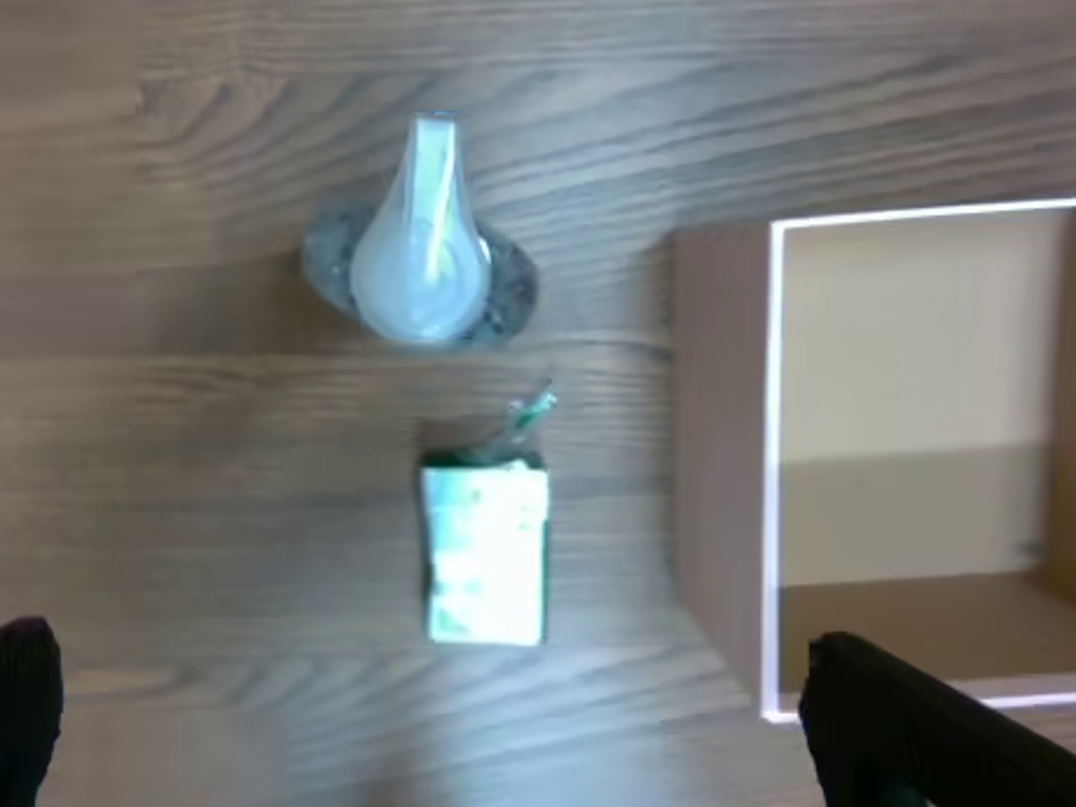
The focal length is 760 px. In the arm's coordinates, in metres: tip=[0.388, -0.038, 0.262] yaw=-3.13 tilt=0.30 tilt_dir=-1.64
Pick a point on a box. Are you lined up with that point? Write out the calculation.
Box: at (932, 352)
Going straight down, the gripper lands at: (422, 369)
Offset right in the picture: about 0.245 m
Offset up in the picture: about 0.010 m
Picture right, in the arm's axes = (cos(yaw), sin(yaw)) = (cos(-3.13), sin(-3.13)) = (-1.000, -0.012)
Picture up, in the arm's axes = (-sin(yaw), cos(yaw)) = (0.012, -1.000)
Move = offset right * picture right + offset up * picture up = 0.245 * (-1.000, -0.012) + 0.010 * (0.012, -1.000) = (-0.245, -0.013) m
New position = tip + move = (0.388, -0.038) + (-0.245, -0.013) = (0.143, -0.051) m
Length of the move = sqrt((-0.245)^2 + (-0.013)^2) = 0.245 m
Lined up (within 0.02 m)? 0.245 >= 0.02, so no
